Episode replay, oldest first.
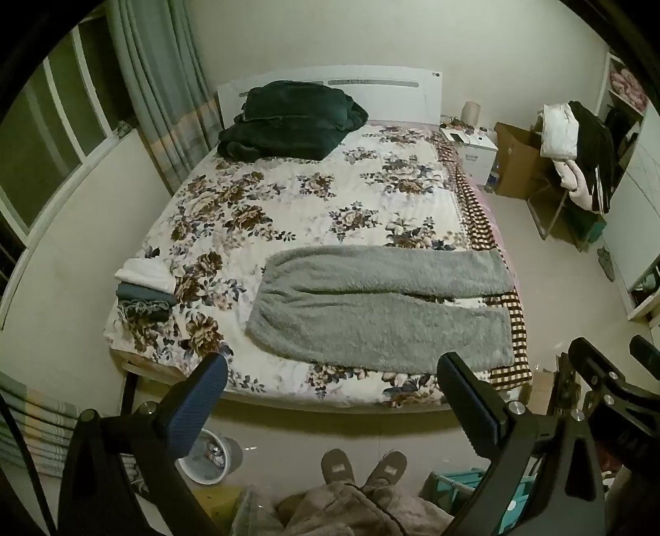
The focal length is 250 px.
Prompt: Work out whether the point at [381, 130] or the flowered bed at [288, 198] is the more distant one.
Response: the point at [381, 130]

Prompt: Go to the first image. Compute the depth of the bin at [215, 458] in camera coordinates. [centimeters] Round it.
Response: 78 cm

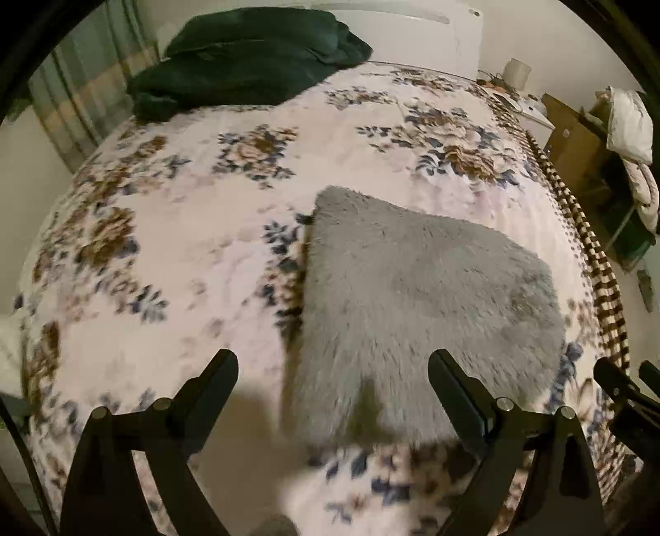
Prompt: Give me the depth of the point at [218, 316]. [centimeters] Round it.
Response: 28 cm

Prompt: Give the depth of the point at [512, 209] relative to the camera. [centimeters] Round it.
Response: 36 cm

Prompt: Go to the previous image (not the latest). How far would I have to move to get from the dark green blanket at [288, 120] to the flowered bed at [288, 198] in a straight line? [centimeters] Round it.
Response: 58 cm

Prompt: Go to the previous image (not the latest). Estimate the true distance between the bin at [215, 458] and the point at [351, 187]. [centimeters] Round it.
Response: 136 cm

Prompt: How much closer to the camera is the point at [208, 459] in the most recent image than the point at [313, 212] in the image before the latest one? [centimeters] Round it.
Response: 82 cm

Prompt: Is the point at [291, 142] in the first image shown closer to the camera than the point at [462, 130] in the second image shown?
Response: no

